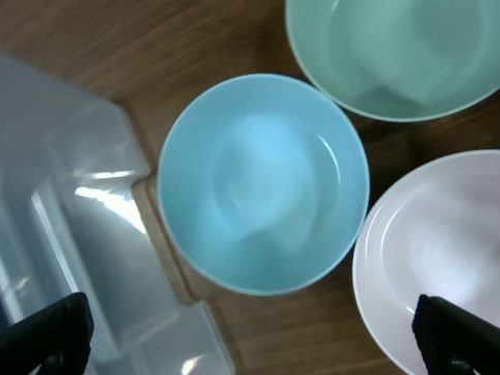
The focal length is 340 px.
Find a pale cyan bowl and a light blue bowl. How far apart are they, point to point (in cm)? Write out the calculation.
Pale cyan bowl: at (406, 58), depth ~ 20.3 cm
Light blue bowl: at (263, 171), depth ~ 23.0 cm
Difference in the image plane ~ 11.0 cm
Depth difference = 23.0 - 20.3 = 2.7 cm
Straight-line distance = sqrt(difference in the image plane**2 + depth difference**2) = sqrt(11.0**2 + 2.7**2) = 11.3 cm
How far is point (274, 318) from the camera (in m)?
0.232
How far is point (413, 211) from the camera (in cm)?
20.5
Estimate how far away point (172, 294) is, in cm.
25.2
